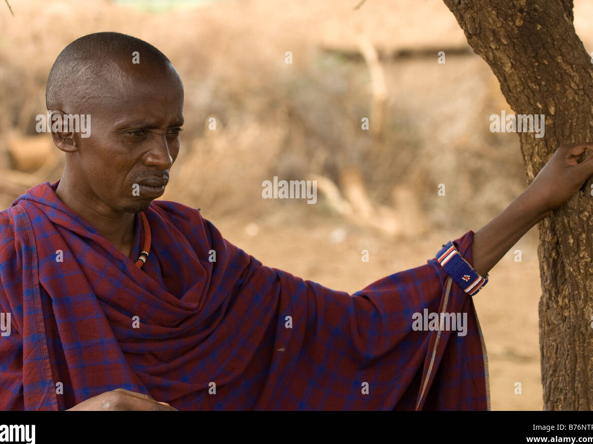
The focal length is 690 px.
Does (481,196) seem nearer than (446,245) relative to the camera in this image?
No

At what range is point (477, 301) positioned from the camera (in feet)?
21.5

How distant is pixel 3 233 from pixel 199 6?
11.4 metres

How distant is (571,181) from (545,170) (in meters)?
0.08

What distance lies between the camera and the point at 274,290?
2311 mm

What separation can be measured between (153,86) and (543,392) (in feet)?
5.36

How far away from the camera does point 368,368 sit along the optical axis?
2311 millimetres

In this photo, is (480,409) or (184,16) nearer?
(480,409)

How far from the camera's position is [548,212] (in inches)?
83.3

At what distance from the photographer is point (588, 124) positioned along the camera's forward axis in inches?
82.1

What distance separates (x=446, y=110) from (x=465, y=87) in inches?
16.3

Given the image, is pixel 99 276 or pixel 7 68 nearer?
pixel 99 276

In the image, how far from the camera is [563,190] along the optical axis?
2.05 meters

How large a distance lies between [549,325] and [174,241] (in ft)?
4.15

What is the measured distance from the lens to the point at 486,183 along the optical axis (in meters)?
8.31

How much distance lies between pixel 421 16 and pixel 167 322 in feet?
31.8

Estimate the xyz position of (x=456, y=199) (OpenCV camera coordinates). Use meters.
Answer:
(1.97, -0.28, 8.46)

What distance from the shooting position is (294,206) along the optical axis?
936 centimetres

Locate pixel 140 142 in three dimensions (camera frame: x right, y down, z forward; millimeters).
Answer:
(-433, -222, 1899)

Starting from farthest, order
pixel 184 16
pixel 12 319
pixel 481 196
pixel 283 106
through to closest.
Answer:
pixel 184 16
pixel 283 106
pixel 481 196
pixel 12 319

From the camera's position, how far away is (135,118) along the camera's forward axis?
6.14ft

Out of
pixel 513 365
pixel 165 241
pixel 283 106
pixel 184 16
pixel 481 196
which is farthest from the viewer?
pixel 184 16

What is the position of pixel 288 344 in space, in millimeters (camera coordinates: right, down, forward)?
(-28, 401, 2251)
